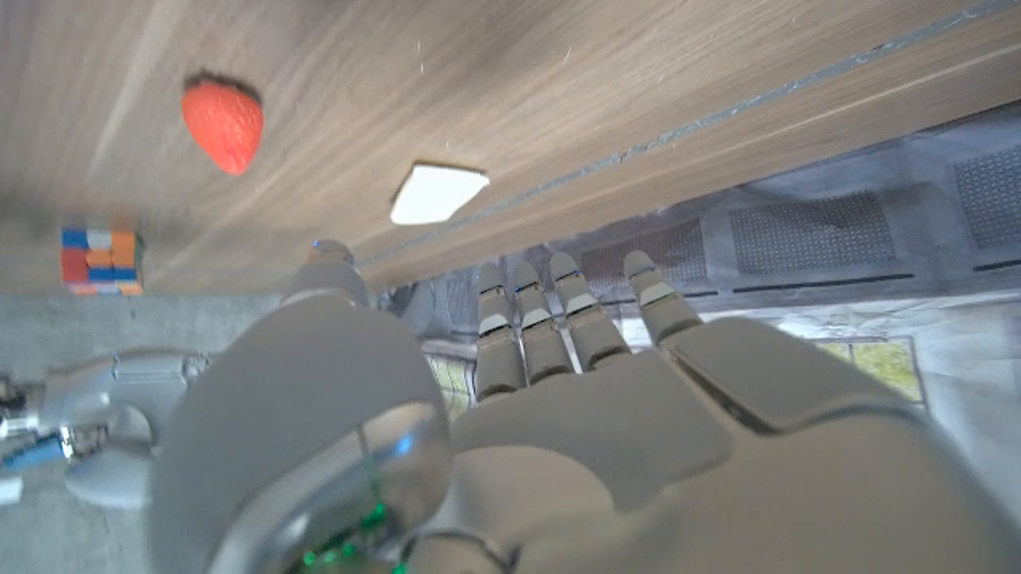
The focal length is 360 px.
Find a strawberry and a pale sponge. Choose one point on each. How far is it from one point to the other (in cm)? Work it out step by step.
Strawberry: pixel (224, 123), depth ≈ 20.7 cm
Pale sponge: pixel (439, 192), depth ≈ 38.6 cm
Offset across the image ≈ 9.5 cm
Depth offset = 38.6 − 20.7 = 17.9 cm
Distance = √(offset across the image² + depth offset²) = √(9.5² + 17.9²) = 20.3 cm
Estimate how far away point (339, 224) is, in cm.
47.5
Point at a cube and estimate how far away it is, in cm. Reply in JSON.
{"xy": [99, 259], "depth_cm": 38.5}
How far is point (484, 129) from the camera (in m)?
0.305
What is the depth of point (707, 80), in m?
0.283
